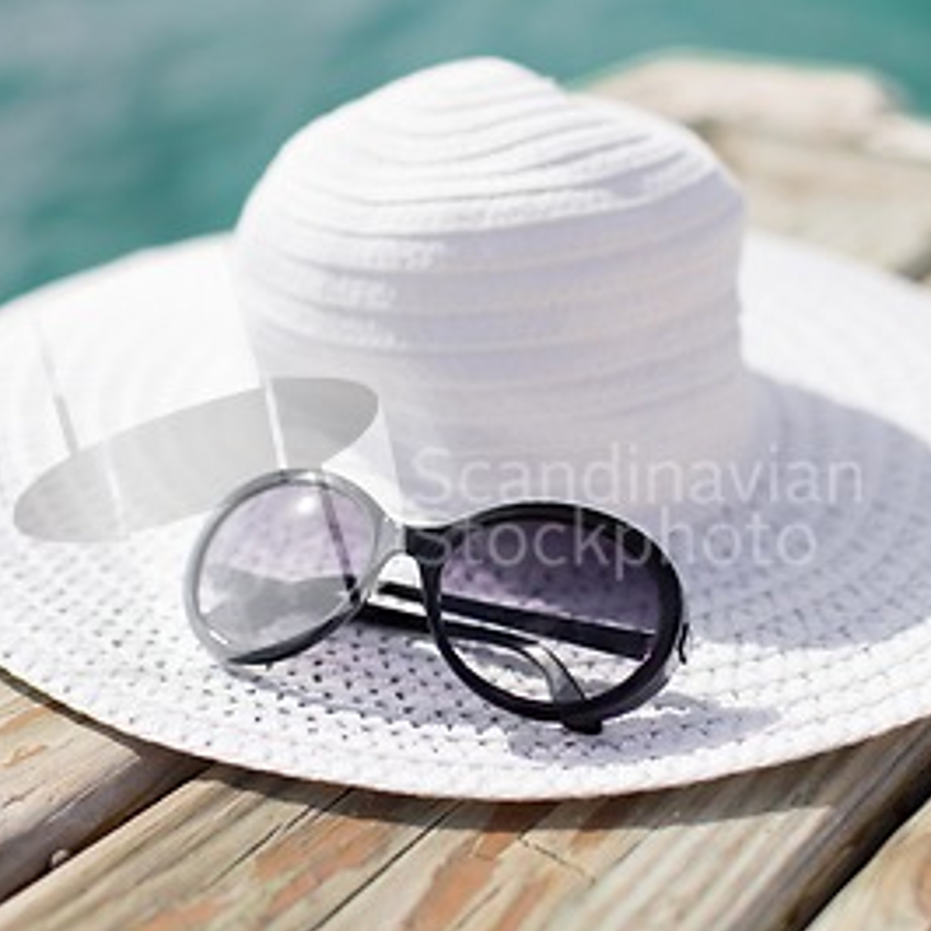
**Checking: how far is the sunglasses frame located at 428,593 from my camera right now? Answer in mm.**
Maybe 640 millimetres.

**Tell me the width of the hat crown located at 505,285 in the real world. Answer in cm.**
About 15.9 centimetres across.

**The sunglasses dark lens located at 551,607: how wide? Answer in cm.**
It measures about 6.4 centimetres.

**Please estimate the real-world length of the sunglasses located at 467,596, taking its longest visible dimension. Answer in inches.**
Roughly 5.7 inches.

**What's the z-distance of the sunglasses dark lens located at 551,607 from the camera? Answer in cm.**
66.4 centimetres, roughly.

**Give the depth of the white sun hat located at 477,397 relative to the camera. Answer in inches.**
Around 26.1 inches.

